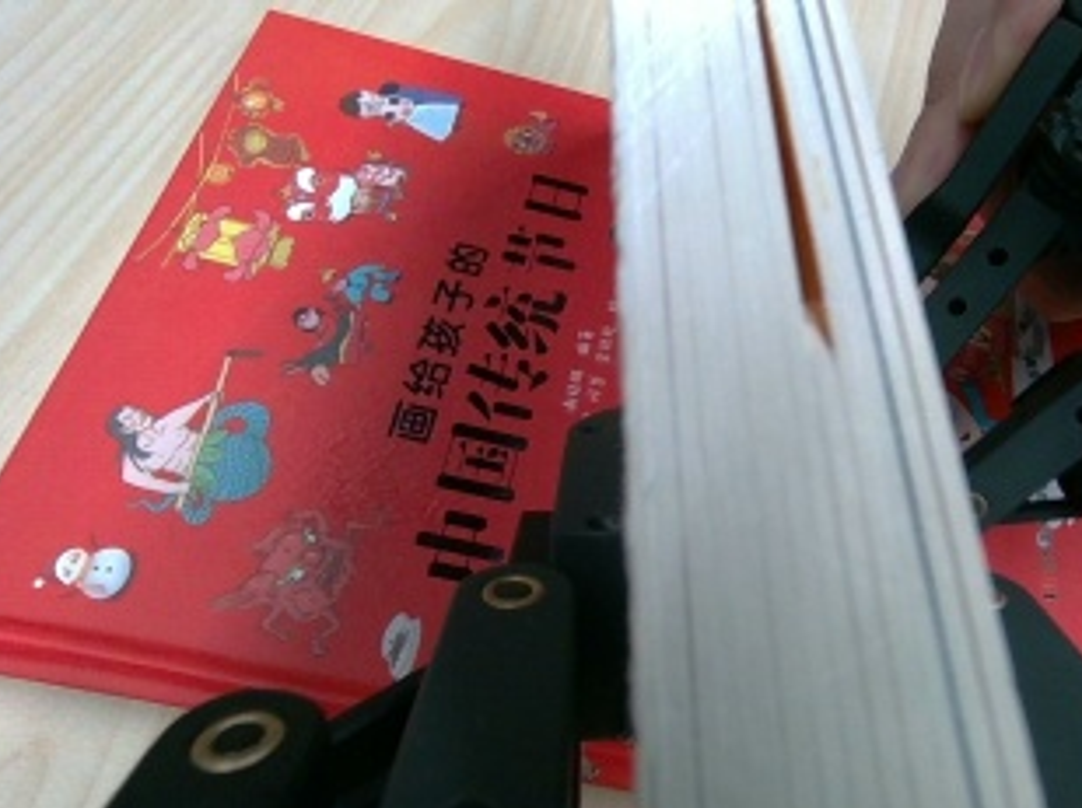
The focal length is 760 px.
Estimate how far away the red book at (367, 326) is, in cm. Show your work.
True span ≈ 17.3 cm
Opposite edges: (150, 698), (512, 79)
Apparent span = √((512 − 150)² + (698 − 79)²) = 717 px
Depth = focal length × true span / apparent span = 760 × 17.3 / 717 = 18.3 cm
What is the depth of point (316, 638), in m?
0.145
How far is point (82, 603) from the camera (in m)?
0.141
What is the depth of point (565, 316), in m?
0.184
